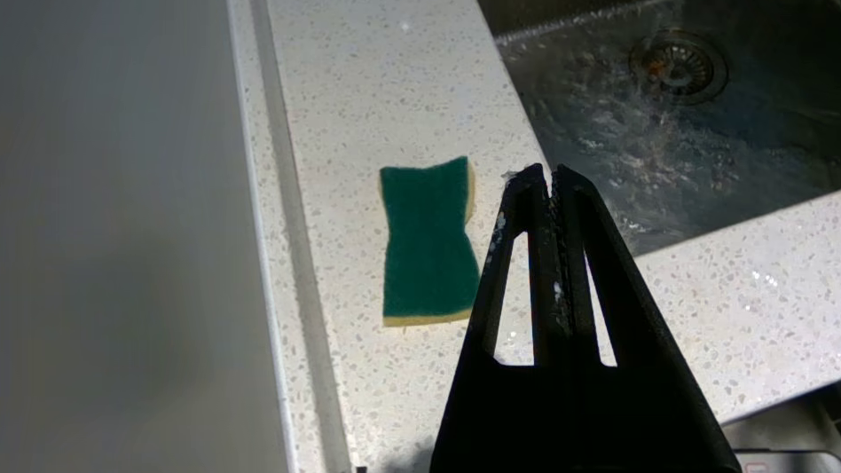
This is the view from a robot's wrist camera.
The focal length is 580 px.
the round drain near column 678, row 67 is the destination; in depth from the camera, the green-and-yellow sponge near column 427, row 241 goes farther
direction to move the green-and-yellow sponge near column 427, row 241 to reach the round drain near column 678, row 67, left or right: right
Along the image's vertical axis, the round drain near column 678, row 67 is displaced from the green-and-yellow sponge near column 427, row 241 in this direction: up.
